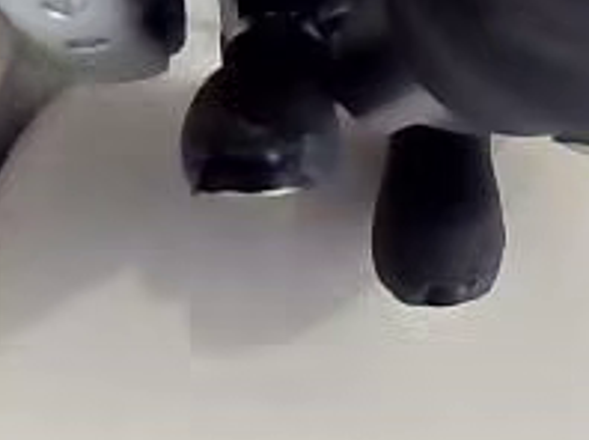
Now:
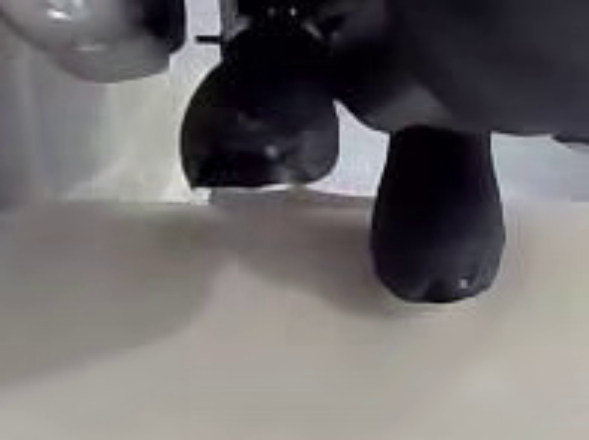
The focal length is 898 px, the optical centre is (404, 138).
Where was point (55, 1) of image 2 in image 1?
on the gripper
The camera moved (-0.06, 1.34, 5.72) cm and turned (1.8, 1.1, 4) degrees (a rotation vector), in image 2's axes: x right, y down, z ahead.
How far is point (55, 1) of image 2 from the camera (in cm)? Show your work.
Match in image 1: it moves with the camera, so can't triangulate
Depth ≈ 9.8 cm
